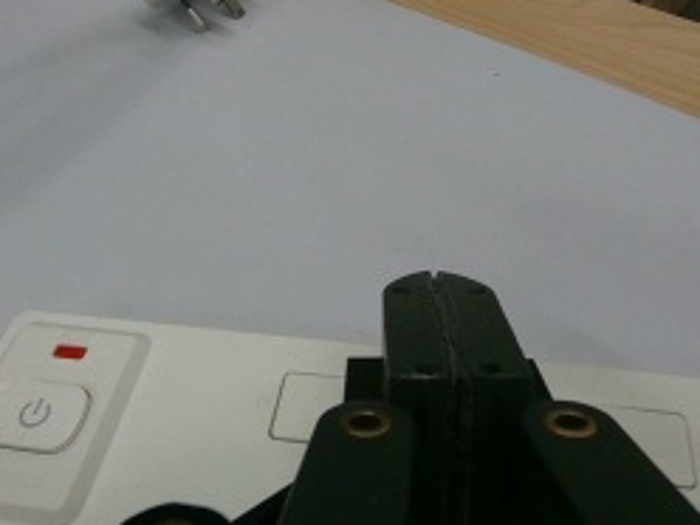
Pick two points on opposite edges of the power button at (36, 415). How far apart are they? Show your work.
Actual span ≈ 1.3 cm
Endpoints: (31, 449), (41, 382)
Apparent span = √((41 - 31)² + (449 - 382)²) = 68 px
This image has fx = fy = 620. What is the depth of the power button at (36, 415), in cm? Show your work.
Depth = focal length · actual span / apparent span = 620 · 1.3 / 68 = 11.9 cm
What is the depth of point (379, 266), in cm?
16.5
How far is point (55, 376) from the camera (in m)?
0.118
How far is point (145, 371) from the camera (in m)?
0.119
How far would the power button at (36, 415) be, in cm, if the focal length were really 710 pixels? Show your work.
Depth = focal length · actual span / apparent span = 710 · 1.3 / 68 = 13.6 cm
